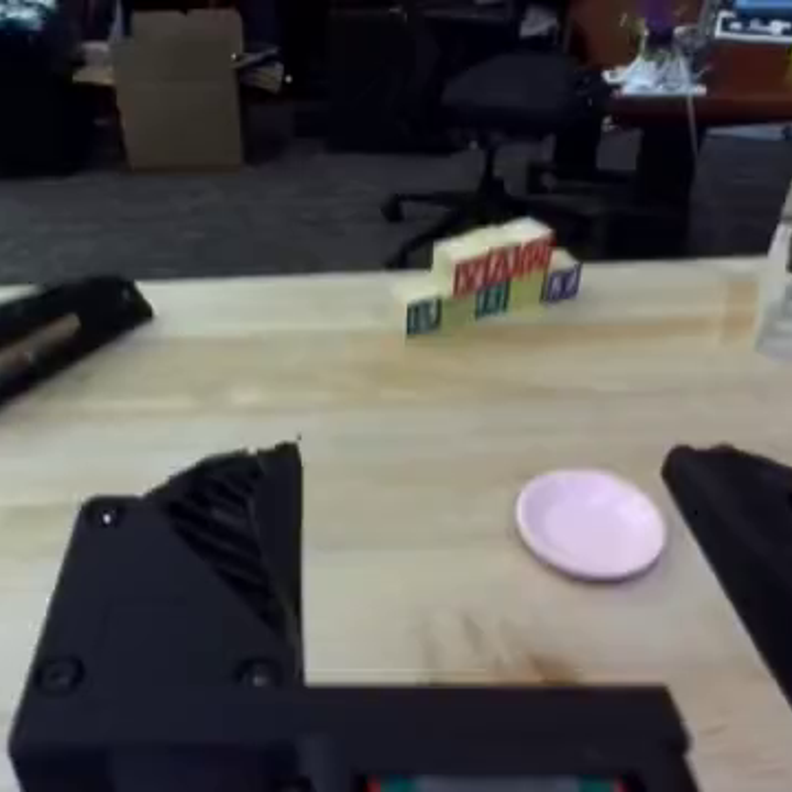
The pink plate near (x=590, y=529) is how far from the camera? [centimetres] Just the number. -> 44.7
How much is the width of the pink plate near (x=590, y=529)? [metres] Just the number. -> 0.082
